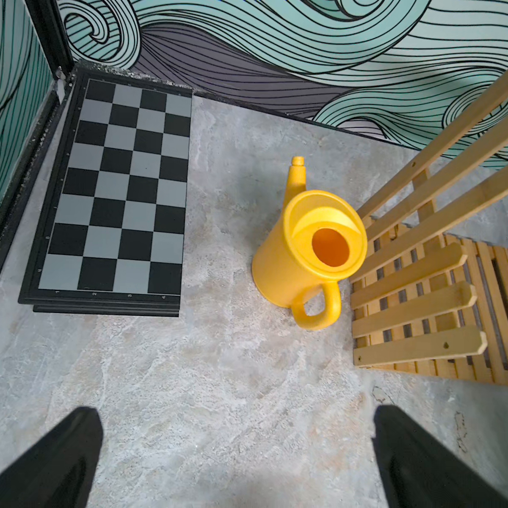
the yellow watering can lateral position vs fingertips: Right by 7.3 centimetres.
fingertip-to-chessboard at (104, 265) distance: 26.4 centimetres.
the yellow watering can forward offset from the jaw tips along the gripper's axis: 19.0 centimetres.
